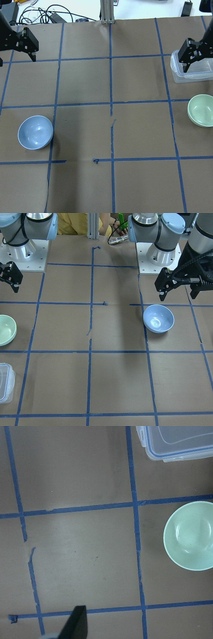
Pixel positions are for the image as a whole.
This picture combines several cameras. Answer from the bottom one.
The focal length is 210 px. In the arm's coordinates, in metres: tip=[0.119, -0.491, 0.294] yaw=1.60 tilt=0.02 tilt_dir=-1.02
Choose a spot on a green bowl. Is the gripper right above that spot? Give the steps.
Green bowl: pixel (198, 535)
Going straight down, the gripper lands at: (141, 543)
Error right in the picture ≈ 0.125 m
Error up in the picture ≈ 0.017 m
Picture right, in the arm's axes = (cos(yaw), sin(yaw)) = (cos(1.60), sin(1.60)) = (-0.029, 1.000)
Picture up, in the arm's axes = (-sin(yaw), cos(yaw)) = (-1.000, -0.029)
Move = error right × picture right + error up × picture up = 0.125 × (-0.029, 1.000) + 0.017 × (-1.000, -0.029) = (-0.021, 0.125) m
Goal = tip + move = (0.119, -0.491) + (-0.021, 0.125) = (0.098, -0.366) m
Length of the move = √((-0.021)² + 0.125²) = 0.127 m
Lined up (within 0.02 m)? 0.127 ≥ 0.02, so no
